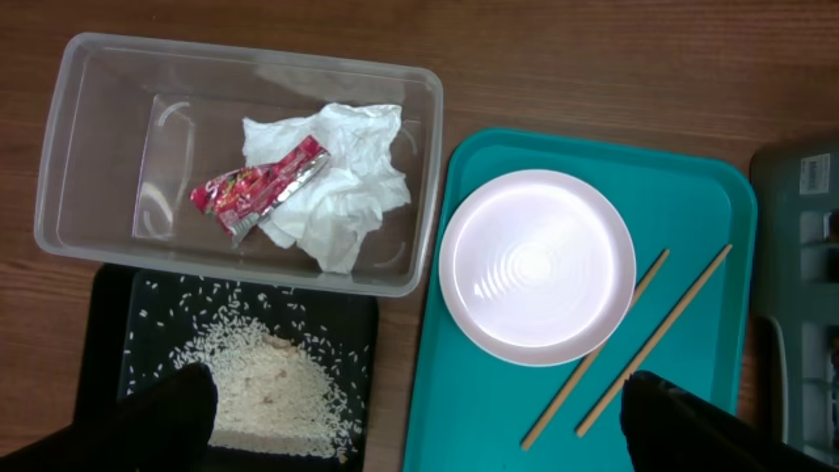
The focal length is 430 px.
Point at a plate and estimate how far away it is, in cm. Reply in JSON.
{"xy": [538, 253], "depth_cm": 42.3}
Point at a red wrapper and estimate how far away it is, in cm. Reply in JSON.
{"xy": [245, 192], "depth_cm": 40.4}
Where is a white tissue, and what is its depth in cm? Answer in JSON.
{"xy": [328, 216], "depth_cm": 41.2}
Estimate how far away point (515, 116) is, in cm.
43.9
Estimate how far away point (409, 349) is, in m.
0.425
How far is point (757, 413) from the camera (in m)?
0.415
